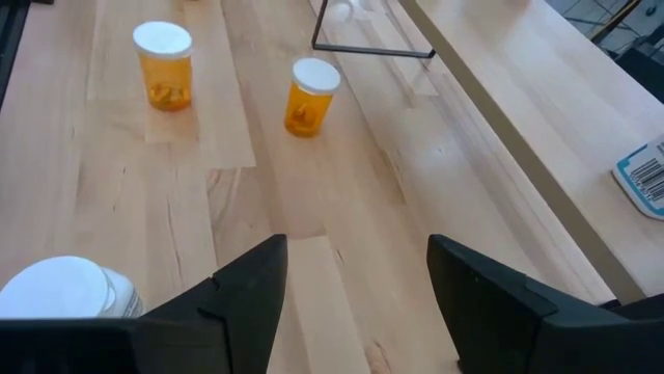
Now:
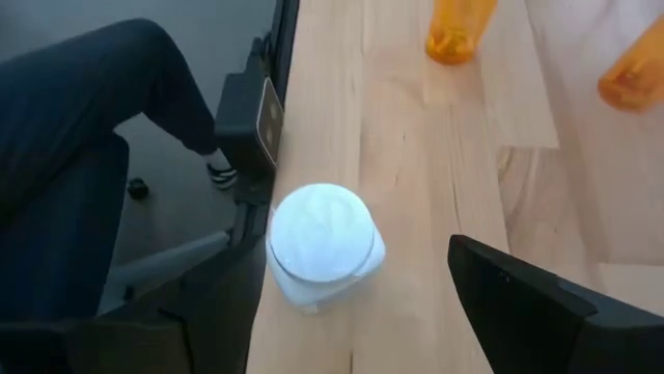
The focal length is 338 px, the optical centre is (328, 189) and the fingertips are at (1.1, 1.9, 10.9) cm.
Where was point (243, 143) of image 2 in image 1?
out of view
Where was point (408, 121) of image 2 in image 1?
[129, 158]
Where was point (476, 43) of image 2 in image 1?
[190, 94]
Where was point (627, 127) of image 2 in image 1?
[303, 147]
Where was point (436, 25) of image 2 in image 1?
[148, 80]
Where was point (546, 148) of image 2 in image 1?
[246, 167]
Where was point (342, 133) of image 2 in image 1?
[59, 174]
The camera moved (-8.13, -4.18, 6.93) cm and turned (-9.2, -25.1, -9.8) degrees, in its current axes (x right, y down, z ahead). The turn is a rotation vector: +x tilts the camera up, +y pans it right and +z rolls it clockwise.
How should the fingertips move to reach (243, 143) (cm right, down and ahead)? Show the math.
Same point in image 1: out of view, so can't triangulate
Depth by eye ≈ 18.5 cm
Right of the camera = (x − centre x) × depth ÷ focal length = (243 − 328) × 18.5 ÷ 338 = -4.7 cm
Down from the camera = (y − centre y) × depth ÷ focal length = (143 − 189) × 18.5 ÷ 338 = -2.5 cm
From the fingertips = (right, down, depth) − fingertips = (-4.7, -2.5, 18.5) − (1.1, 1.9, 10.9) = (-5.8, -4.4, 7.6) cm
Between the fingers? no
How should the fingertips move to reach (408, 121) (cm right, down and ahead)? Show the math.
Same point in image 1: (129, 158)
Lens distortion: small
Without the rotation = (129, 158) rotated by (9.2, 25.1, 9.8) degrees = (304, 91)
Parallax in x = 304 − 408 = -104 px
Pixels from centre = 304 − 328 = -24 px
Depth = (focal length × move right − pixels from centre × move ahead) ÷ parallax = (338 × (-8.13) − (-24) × 6.93) ÷ (-104) = (-2747.94 − (-166.32)) ÷ (-104) = -2581.62 ÷ (-104) = 24.8 cm
Right of the camera = (x − centre x) × depth ÷ focal length = (408 − 328) × 24.8 ÷ 338 = 5.9 cm
Down from the camera = (y − centre y) × depth ÷ focal length = (121 − 189) × 24.8 ÷ 338 = -5.0 cm
From the fingertips = (right, down, depth) − fingertips = (5.9, -5.0, 24.8) − (1.1, 1.9, 10.9) = (4.8, -6.9, 13.9) cm
Between the fingers? no
